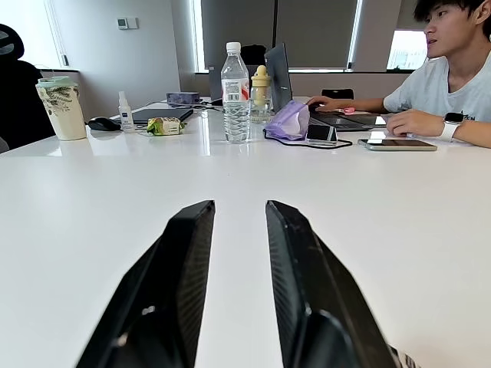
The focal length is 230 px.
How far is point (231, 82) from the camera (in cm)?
54.0
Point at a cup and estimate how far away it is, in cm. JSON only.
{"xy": [62, 107], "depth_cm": 56.9}
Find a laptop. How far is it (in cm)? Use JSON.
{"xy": [280, 77], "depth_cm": 76.6}
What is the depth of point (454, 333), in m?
0.158
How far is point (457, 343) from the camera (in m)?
0.152
